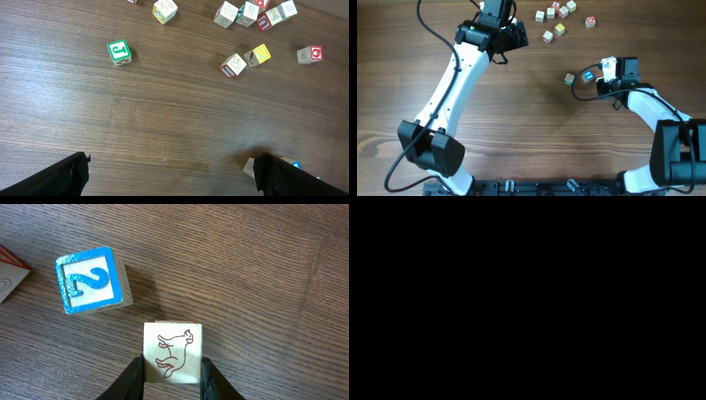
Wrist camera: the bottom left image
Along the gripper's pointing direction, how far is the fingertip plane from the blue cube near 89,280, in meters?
0.012 meters
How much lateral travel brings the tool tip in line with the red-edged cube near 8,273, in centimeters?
9.5 centimeters to the left
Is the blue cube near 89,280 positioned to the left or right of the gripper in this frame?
left
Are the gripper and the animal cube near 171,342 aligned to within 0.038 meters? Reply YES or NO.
YES
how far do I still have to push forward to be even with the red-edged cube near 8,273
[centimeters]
2.6 centimeters
